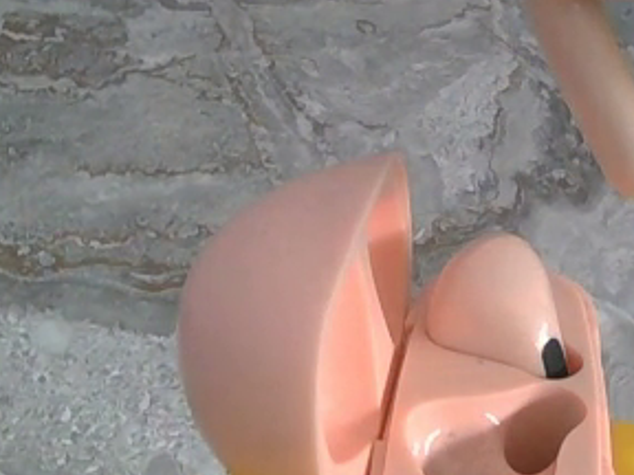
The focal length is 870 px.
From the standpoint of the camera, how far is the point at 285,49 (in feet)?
1.396

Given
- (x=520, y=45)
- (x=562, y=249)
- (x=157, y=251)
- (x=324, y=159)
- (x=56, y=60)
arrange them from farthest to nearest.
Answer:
(x=520, y=45)
(x=562, y=249)
(x=324, y=159)
(x=56, y=60)
(x=157, y=251)

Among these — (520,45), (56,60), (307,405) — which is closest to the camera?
(307,405)

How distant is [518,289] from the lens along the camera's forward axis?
0.085 m

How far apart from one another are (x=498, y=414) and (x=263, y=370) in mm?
25

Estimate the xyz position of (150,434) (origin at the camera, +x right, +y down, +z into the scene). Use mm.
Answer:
(-48, 58, 275)

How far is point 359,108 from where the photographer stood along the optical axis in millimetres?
420

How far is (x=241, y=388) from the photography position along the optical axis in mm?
66

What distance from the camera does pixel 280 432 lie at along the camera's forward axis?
0.209 ft

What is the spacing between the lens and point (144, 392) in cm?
28.3

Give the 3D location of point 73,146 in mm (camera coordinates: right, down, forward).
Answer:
(-87, -34, 334)

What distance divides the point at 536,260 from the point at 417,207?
0.303 meters

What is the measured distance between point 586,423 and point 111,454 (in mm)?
213

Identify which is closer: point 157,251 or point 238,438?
point 238,438

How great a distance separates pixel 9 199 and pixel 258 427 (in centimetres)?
26.3

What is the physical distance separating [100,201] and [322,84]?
138mm

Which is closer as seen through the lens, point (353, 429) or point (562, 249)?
point (353, 429)

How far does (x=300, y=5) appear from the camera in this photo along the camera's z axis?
455 mm

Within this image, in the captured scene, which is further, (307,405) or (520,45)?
(520,45)

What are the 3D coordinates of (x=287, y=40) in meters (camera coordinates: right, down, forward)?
(-0.014, -0.097, 0.429)

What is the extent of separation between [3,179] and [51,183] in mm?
15

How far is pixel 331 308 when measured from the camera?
65 mm

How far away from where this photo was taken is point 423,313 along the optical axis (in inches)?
3.58
